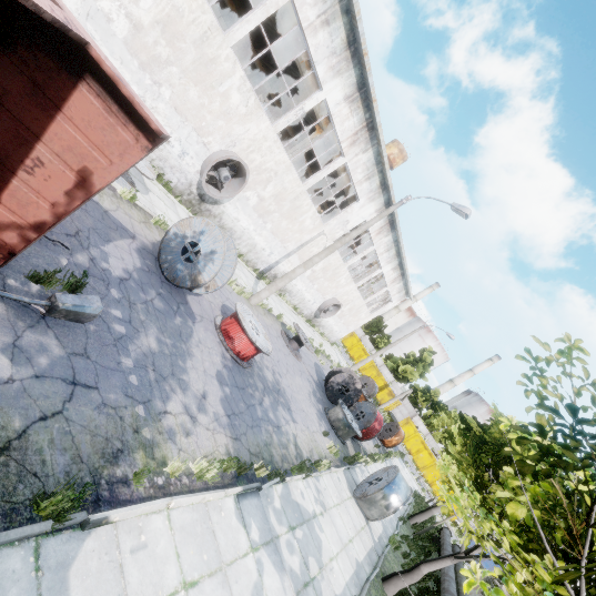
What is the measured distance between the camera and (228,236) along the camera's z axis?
10498 millimetres

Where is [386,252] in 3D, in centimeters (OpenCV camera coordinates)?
(709, -366, 2900)

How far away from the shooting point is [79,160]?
14.0 ft

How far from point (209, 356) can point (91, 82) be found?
6961 mm

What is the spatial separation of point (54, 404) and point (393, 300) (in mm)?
35663

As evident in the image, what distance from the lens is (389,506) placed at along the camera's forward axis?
512 inches

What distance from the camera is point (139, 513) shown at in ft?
15.2

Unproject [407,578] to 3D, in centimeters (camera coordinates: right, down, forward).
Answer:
(338, 871, 1128)

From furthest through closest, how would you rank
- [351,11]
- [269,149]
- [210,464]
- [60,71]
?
[269,149] > [351,11] > [210,464] > [60,71]

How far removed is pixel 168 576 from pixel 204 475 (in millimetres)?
1700

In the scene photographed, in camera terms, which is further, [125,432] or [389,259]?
[389,259]

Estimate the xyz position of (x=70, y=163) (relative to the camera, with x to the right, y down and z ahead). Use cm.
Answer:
(-284, -167, 426)

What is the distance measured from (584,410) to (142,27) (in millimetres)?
14076

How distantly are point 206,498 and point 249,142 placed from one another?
1408 cm

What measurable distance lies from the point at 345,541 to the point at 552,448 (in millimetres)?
9990

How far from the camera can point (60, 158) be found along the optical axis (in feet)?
13.7

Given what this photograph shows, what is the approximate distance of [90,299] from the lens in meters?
5.64

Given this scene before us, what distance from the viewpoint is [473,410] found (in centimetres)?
7829

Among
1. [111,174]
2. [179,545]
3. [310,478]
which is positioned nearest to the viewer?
[111,174]

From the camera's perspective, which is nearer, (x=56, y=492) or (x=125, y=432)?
(x=56, y=492)

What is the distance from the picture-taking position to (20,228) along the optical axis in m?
4.54

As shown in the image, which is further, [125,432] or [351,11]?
[351,11]

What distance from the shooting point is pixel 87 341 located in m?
5.66
